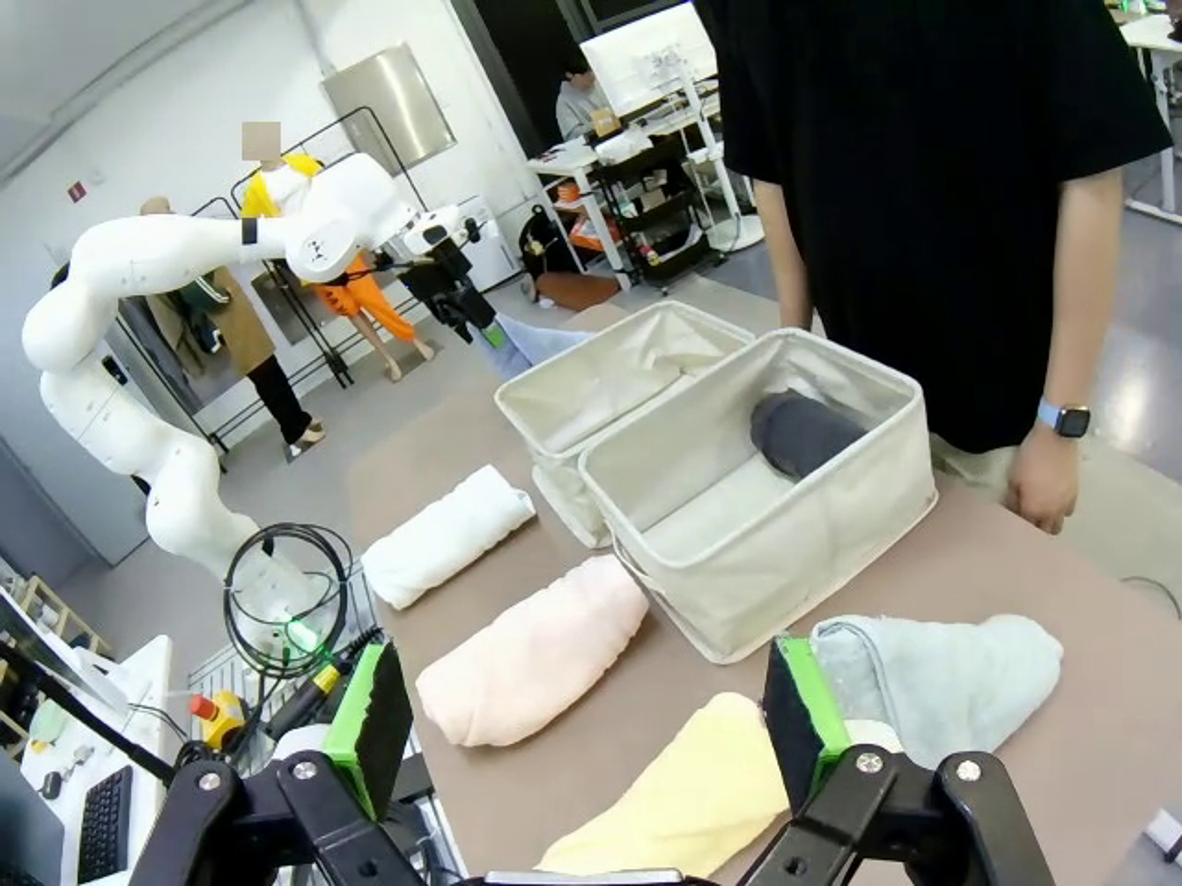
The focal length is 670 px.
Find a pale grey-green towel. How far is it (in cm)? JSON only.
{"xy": [942, 674], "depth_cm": 34.9}
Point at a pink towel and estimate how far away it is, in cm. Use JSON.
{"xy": [538, 650], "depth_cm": 58.6}
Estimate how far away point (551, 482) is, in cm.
81.0
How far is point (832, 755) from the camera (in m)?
0.093
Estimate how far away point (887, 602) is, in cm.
54.9
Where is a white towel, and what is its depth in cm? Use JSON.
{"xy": [447, 532], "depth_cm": 79.2}
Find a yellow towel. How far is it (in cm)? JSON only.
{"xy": [665, 803], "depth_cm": 42.9}
